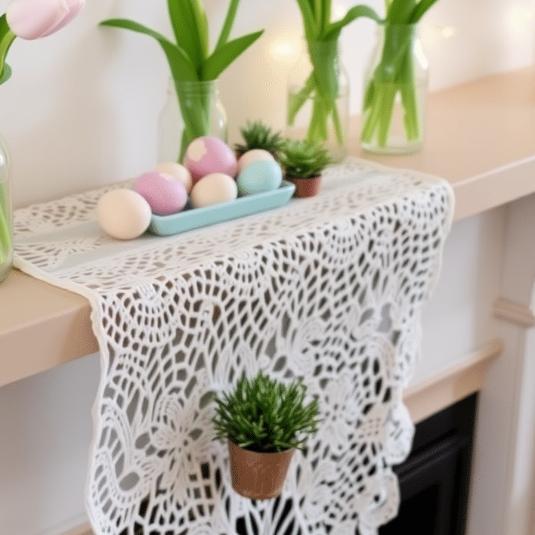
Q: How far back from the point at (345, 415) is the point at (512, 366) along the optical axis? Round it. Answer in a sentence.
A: Depth difference is 0.4 m.
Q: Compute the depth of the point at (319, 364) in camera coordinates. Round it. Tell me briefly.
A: Somewhere near 1.7 m.
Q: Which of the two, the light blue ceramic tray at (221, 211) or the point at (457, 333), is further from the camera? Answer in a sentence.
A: That's the point at (457, 333).
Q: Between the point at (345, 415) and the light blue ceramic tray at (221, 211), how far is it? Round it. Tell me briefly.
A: About 0.3 m, straight-line.
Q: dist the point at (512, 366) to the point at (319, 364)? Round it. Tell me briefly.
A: Roughly 0.5 m in a straight line.
